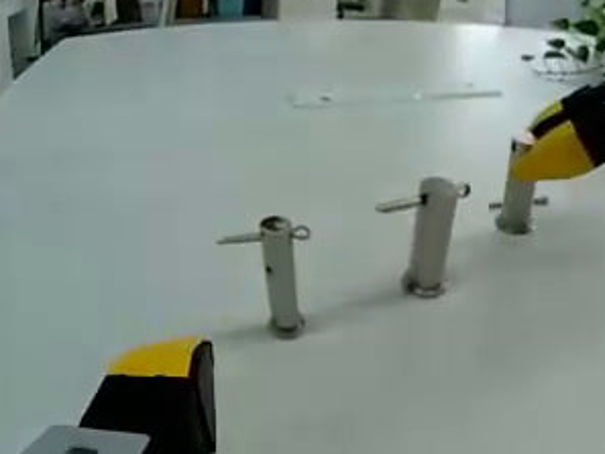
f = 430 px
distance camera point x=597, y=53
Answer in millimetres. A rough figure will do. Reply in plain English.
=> From where the picture was taken, point x=597, y=53 is about 643 mm away.
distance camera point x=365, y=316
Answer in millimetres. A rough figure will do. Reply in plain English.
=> From where the picture was taken, point x=365, y=316 is about 219 mm away.
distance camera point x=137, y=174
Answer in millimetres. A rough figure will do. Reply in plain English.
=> From where the picture was taken, point x=137, y=174 is about 341 mm away.
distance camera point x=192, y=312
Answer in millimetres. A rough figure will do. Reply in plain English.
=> From where the picture was taken, point x=192, y=312 is about 223 mm away.
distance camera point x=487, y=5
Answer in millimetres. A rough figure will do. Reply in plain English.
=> From where the picture was taken, point x=487, y=5 is about 3365 mm away.
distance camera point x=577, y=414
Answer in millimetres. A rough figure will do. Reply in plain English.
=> From where the picture was taken, point x=577, y=414 is about 154 mm away.
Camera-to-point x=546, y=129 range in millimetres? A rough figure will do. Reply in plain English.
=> From the lens, point x=546, y=129 is about 224 mm away.
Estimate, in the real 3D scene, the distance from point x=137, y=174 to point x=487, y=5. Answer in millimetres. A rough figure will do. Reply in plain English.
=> The vector from point x=137, y=174 to point x=487, y=5 has a length of 4063 mm.
